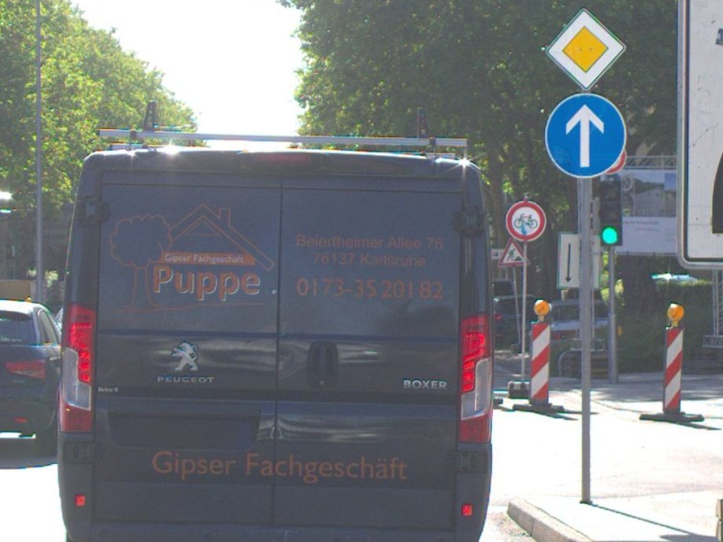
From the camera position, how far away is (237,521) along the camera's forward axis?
39.9ft

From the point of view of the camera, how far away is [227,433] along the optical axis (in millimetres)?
12237

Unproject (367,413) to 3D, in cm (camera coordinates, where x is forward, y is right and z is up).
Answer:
(1220, 3, -64)

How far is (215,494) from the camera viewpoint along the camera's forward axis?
12.2m

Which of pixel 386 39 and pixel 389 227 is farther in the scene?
pixel 386 39

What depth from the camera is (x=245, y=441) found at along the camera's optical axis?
1206cm

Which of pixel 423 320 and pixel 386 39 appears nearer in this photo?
pixel 423 320

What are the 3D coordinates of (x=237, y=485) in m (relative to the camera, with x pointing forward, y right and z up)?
(12.25, -0.56, -0.96)

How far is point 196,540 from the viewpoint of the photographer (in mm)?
12156

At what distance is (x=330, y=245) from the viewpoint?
1224 centimetres

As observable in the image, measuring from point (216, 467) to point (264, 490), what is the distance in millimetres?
257

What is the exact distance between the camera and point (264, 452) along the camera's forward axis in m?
12.2

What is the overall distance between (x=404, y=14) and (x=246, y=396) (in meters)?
52.3

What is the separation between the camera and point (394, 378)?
40.0 feet

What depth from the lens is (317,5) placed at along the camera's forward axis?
2507 inches

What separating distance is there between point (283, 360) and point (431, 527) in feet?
3.28

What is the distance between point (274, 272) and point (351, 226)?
1.34ft

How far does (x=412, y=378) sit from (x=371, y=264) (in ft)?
1.78

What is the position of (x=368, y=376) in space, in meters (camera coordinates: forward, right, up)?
(12.21, 0.03, -0.47)

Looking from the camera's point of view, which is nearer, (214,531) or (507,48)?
(214,531)

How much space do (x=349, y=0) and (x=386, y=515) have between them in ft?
171
